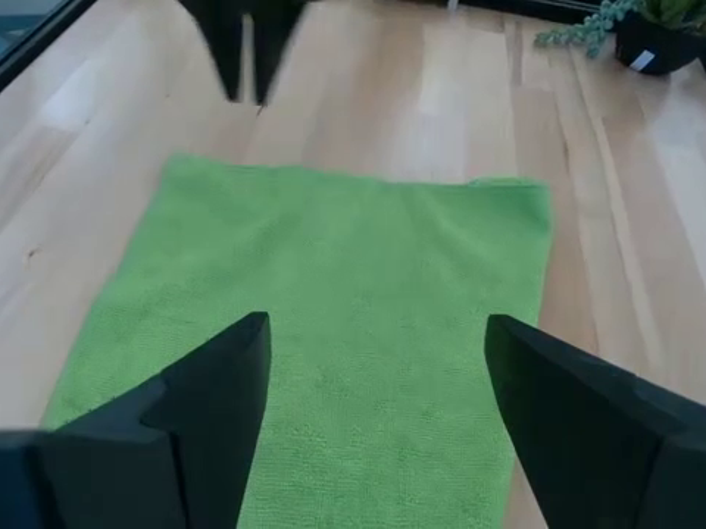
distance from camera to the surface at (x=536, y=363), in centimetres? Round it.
around 9 centimetres
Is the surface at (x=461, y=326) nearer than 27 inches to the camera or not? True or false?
true
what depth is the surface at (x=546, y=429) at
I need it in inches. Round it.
around 3 inches
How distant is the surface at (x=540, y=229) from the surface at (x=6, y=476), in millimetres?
around 402 millimetres
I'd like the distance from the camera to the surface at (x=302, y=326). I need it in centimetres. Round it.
around 31 centimetres
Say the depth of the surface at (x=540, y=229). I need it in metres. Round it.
around 0.39 metres
